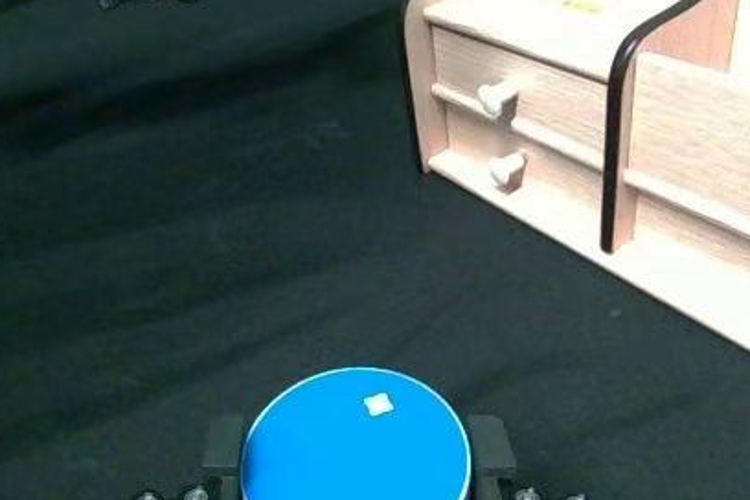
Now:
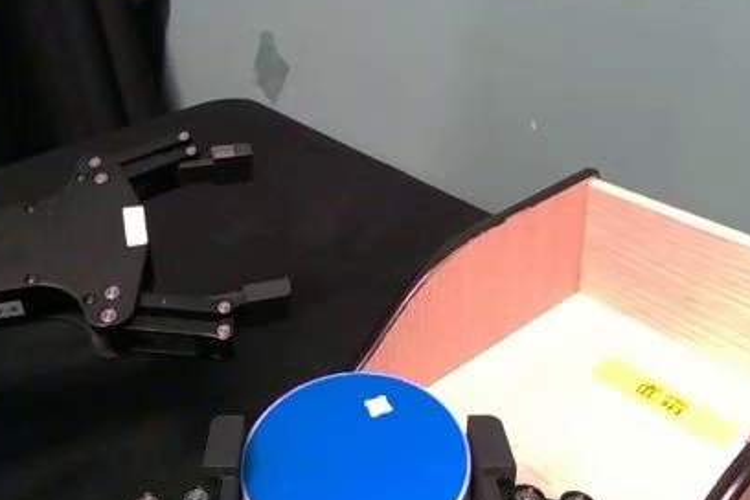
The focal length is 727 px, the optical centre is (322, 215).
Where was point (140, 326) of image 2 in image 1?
out of view
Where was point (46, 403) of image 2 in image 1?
[226, 78]
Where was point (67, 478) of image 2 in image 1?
[256, 109]
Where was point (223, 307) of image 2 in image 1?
out of view
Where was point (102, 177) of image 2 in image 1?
out of view
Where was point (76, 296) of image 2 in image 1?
out of view
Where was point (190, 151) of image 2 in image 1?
out of view
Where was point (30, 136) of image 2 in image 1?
out of view
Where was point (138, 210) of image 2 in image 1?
out of view
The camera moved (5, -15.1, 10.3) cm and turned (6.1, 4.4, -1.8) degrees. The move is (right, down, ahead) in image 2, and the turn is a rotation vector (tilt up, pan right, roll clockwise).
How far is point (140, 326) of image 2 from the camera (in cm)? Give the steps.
Same point in image 1: out of view, so can't triangulate
Estimated depth: about 26.6 cm
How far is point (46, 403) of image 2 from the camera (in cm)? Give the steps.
Same point in image 1: (226, 78)
Lens distortion: small
With the camera's turn undone = (226, 78) rotated by (-6.1, -4.4, 1.8) degrees = (173, 152)
Shift in y = 152 - 403 = -251 px
Pixels from centre = 152 - 215 = -63 px
Depth = (focal length * move down - pixels from centre * move ahead) / shift = (727 * (-15.1) - (-63) * 10.3) / (-251) = (-10977.7 - (-648.9)) / (-251) = -10328.8 / (-251) = 41.2 cm
